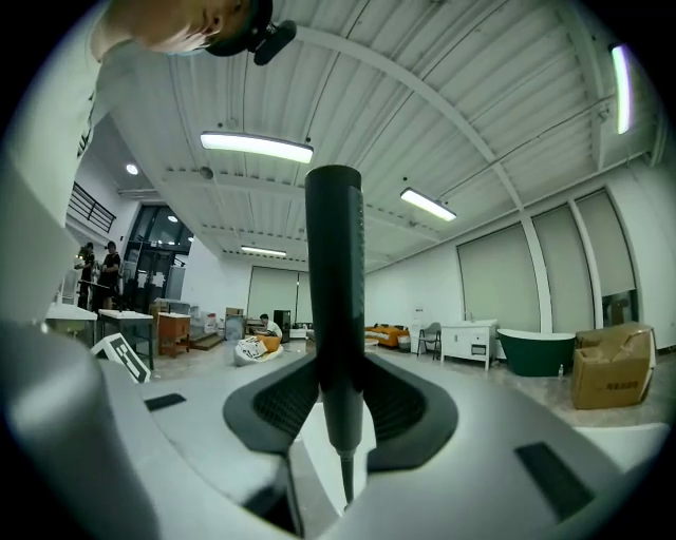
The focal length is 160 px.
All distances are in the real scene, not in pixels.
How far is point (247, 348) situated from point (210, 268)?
3.81m

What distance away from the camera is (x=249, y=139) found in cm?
113.3

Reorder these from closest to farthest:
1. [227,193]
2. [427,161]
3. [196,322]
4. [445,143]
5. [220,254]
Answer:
1. [445,143]
2. [427,161]
3. [227,193]
4. [196,322]
5. [220,254]

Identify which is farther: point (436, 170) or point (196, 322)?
point (196, 322)

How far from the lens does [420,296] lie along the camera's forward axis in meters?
4.21

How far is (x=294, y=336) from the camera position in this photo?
519.2 cm

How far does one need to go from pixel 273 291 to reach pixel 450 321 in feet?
18.11

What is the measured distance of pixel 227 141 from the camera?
1.09 m

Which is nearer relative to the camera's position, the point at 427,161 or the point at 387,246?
the point at 427,161

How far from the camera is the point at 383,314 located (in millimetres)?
5531

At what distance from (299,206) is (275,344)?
2.71 metres

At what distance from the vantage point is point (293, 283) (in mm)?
5811

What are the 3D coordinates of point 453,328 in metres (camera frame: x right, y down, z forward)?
(2.206, 1.084, 2.684)

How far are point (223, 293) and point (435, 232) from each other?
6654 millimetres

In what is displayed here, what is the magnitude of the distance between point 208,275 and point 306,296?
3.60 m

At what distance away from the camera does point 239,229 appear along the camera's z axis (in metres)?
3.49

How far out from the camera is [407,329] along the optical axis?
4401 mm

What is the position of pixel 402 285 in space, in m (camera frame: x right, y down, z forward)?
(1.963, 0.375, 4.921)

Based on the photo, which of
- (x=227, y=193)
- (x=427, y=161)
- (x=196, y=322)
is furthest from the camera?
(x=196, y=322)

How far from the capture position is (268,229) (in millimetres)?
3571

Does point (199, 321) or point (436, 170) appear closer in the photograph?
point (436, 170)

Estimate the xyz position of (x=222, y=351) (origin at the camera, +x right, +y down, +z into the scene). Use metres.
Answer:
(-2.677, 1.757, 2.885)

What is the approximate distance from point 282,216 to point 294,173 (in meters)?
1.23
